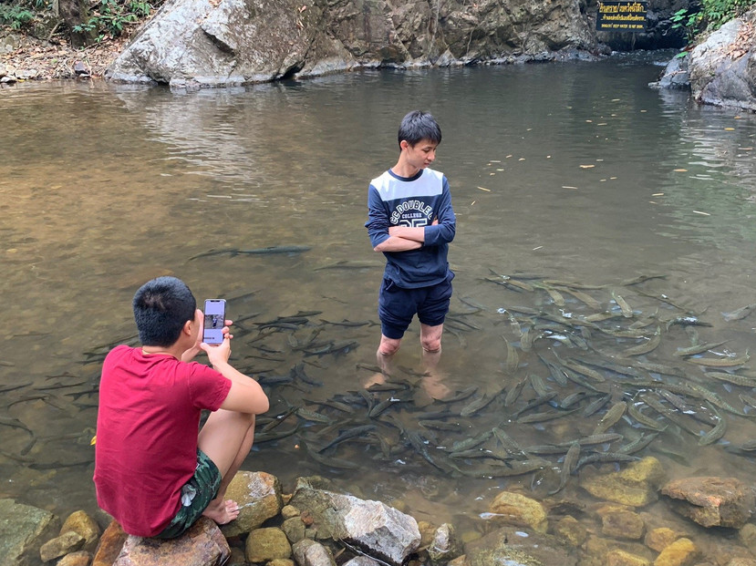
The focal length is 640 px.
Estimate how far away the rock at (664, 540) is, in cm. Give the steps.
Edge pixels: (648, 547), (673, 530)
Physical size ≈ 13.5 cm
Size in pixels = sqrt((673 - 648)^2 + (547 - 530)^2) = 30 px
Distance = focal length * physical size / size in pixels = 640 * 13.5 / 30 = 288.0 cm
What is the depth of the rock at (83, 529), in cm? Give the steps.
Edge pixels: (63, 521), (97, 542)
Physical size ≈ 17.7 cm
Size in pixels = sqrt((97 - 63)^2 + (542 - 521)^2) = 40 px
Distance = focal length * physical size / size in pixels = 640 * 17.7 / 40 = 283.2 cm
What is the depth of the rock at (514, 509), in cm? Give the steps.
Edge pixels: (490, 504), (547, 524)
Physical size ≈ 28.5 cm
Size in pixels = sqrt((547 - 490)^2 + (524 - 504)^2) = 60 px
Distance = focal length * physical size / size in pixels = 640 * 28.5 / 60 = 304.0 cm
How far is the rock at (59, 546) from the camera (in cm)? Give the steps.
Edge pixels: (40, 555), (83, 537)
Physical size ≈ 20.2 cm
Size in pixels = sqrt((83 - 40)^2 + (555 - 537)^2) = 47 px
Distance = focal length * physical size / size in pixels = 640 * 20.2 / 47 = 275.1 cm
